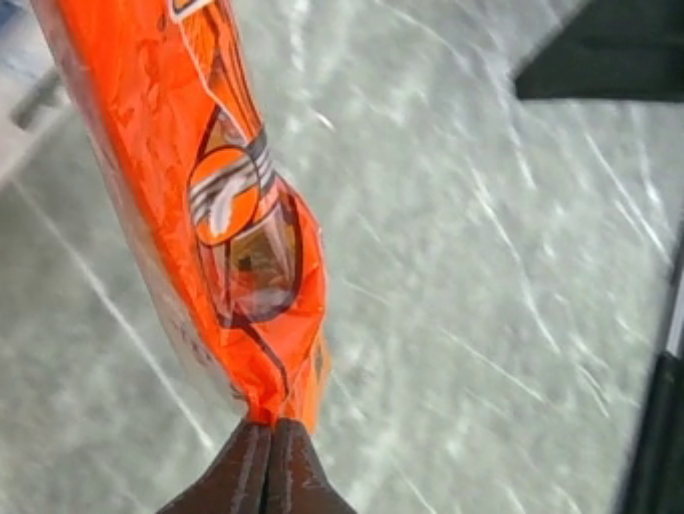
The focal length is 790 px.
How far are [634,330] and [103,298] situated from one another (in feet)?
1.185

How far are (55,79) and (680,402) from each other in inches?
17.18

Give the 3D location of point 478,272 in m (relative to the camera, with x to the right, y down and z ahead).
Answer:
(0.078, 0.009, 0.456)

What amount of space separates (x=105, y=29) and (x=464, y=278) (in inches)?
13.79

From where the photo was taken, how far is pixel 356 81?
1.431ft

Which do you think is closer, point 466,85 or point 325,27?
point 325,27

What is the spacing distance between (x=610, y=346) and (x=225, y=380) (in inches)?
16.71

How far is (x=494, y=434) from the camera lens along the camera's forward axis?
432mm

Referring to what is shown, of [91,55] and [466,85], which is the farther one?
[466,85]

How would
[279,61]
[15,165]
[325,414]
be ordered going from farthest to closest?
[279,61] > [325,414] > [15,165]

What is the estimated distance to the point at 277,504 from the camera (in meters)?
0.096

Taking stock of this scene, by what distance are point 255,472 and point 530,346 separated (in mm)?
379

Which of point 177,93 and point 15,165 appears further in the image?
point 15,165

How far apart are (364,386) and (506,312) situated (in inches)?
4.58

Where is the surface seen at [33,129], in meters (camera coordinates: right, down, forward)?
(-0.115, -0.047, 0.294)

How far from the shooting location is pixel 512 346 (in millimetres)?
457

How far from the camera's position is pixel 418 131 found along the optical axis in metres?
0.455

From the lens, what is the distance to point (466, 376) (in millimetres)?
430

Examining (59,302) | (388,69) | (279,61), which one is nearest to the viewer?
(59,302)

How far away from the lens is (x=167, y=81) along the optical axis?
0.125 meters

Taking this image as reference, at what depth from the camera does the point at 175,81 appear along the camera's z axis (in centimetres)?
12.6

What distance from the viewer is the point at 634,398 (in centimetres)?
51.2

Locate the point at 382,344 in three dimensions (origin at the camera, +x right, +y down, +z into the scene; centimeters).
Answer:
(2.0, 4.5, 40.1)
